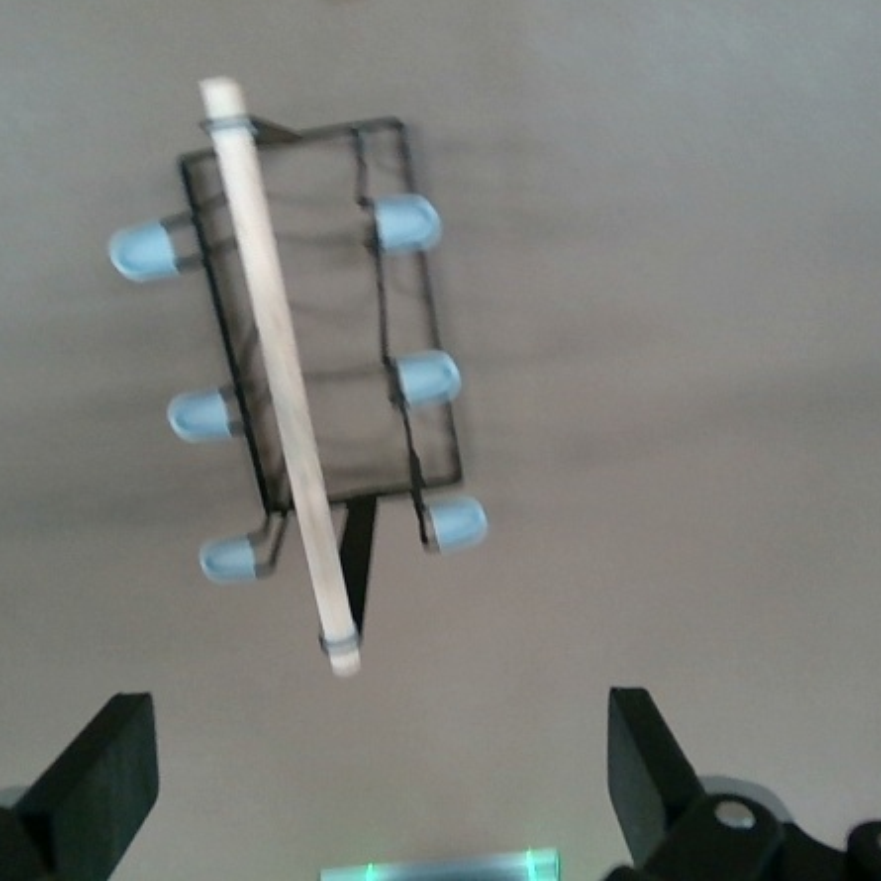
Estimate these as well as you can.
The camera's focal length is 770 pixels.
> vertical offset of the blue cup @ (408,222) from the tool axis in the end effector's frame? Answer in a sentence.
You'd move 12.7 centimetres up.
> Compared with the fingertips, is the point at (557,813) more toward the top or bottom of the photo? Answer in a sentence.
The point at (557,813) is closer to the bottom edge than the fingertips.
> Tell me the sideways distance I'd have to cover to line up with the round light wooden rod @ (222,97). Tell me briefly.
6.5 centimetres to the left or so.
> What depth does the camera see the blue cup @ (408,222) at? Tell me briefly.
Maybe 31.7 centimetres.
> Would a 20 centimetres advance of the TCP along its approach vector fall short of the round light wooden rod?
no
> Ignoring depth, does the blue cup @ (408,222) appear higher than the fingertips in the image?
Yes.
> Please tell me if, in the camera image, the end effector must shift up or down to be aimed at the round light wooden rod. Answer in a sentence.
Move the hand up.
